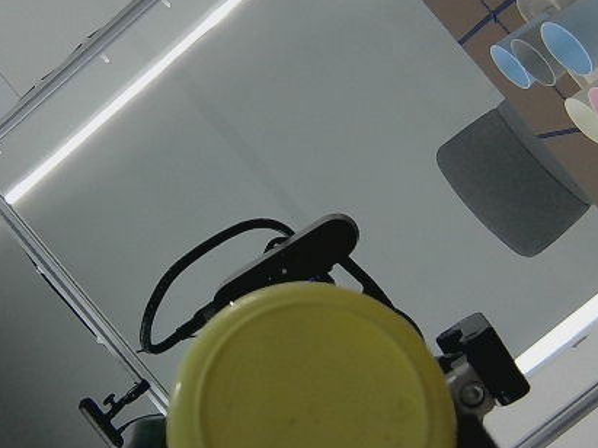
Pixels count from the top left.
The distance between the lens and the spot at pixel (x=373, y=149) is 251 cm.
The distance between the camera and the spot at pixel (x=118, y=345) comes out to 141 cm.
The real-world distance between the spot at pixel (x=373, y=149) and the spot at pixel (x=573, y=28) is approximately 177 cm.
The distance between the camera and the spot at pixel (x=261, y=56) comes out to 248 cm.
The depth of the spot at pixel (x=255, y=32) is 247 cm.
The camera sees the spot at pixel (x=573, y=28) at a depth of 74 cm.
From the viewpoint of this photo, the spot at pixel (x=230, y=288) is 37 cm away.
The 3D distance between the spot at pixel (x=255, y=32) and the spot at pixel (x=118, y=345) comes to 145 cm.
